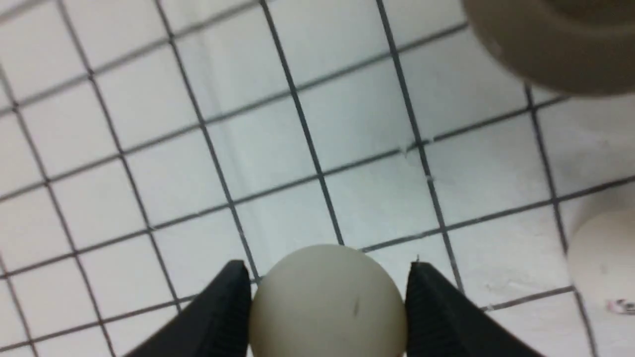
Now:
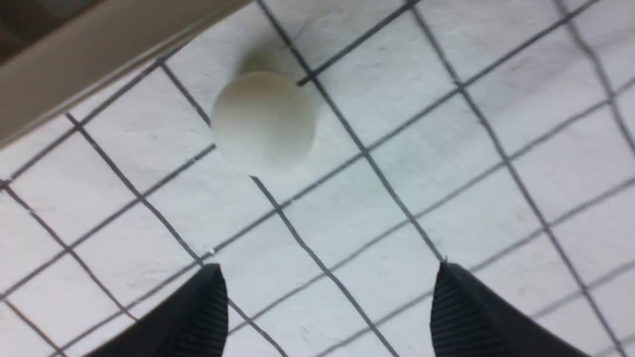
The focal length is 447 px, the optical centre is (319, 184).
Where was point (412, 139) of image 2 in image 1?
out of view
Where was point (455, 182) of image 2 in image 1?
out of view
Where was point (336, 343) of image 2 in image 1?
out of view
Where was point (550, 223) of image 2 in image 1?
out of view
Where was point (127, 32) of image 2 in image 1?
out of view
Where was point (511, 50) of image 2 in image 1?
out of view
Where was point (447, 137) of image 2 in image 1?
out of view
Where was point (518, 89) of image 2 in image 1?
out of view
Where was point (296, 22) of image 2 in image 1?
out of view
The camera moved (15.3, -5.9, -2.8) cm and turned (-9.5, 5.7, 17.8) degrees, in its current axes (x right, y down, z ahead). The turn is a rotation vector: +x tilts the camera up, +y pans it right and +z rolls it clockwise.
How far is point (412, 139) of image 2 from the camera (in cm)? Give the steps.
Match in image 1: out of view, so can't triangulate
Estimated depth: about 19.6 cm
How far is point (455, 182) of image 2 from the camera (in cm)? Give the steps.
Match in image 1: out of view, so can't triangulate
Estimated depth: about 20.2 cm
